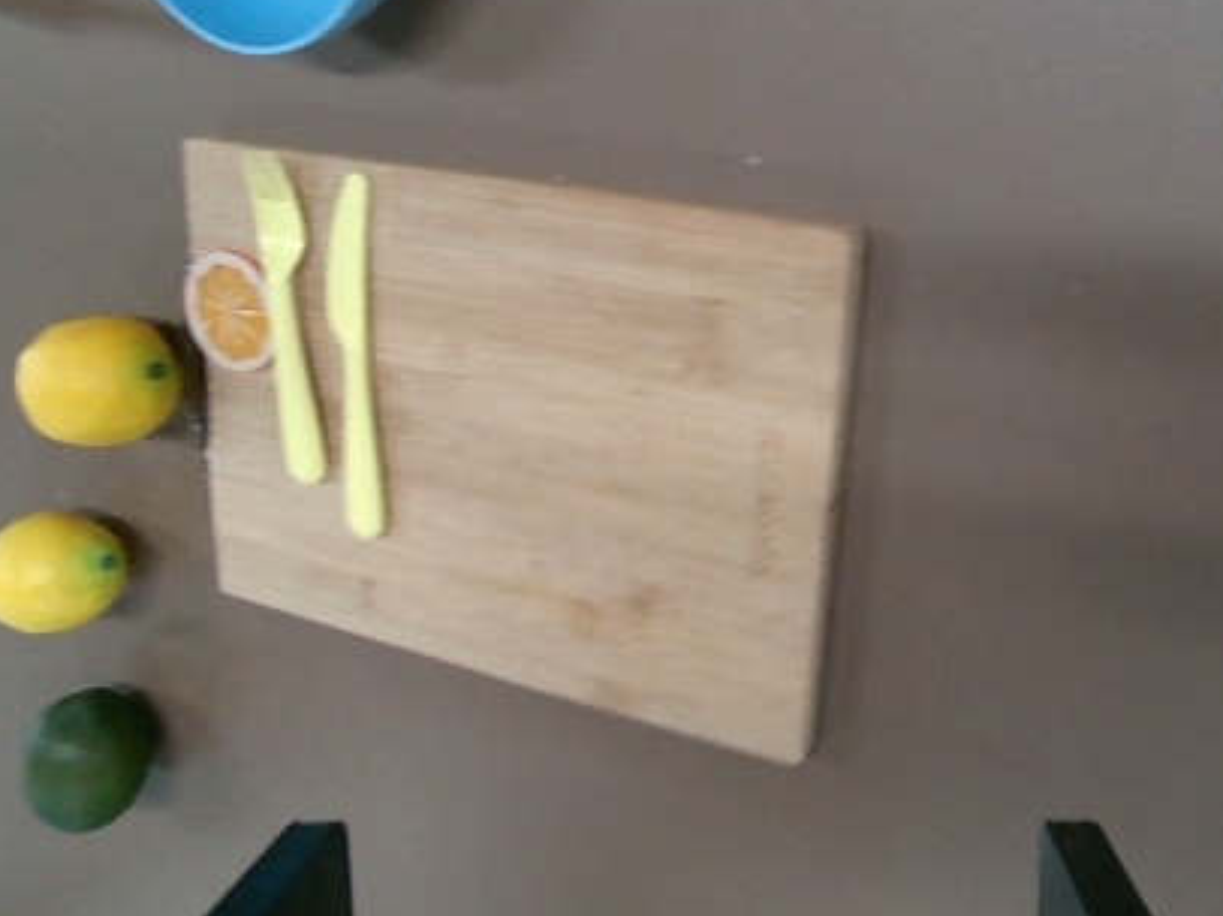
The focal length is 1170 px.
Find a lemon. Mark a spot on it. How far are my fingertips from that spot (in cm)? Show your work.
Where the fingertips would meet: at (698, 846), depth ≈ 16.4 cm
Lemon: at (94, 378), depth ≈ 55.1 cm
Forward = object depth − fingertip depth = 55.1 − 16.4 = 38.7 cm
Right of the fingertips ≈ -31.1 cm
Down from the fingertips ≈ -7.5 cm
Distance = √(forward² + right² + down²) = √(38.7² + (-31.1)² + (-7.5)²) = 50.2 cm
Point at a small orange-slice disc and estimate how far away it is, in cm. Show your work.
Position in the image: (230, 329)
Opposite edges: (227, 251), (227, 369)
Size in the image = 369 − 251 = 118 px
Real size ≈ 5.7 cm
Distance from the camera = focal length × real size / size in the image = 1170 × 5.7 / 118 = 56.5 cm
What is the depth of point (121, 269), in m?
0.596
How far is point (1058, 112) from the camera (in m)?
0.412
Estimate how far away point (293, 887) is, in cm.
13.2
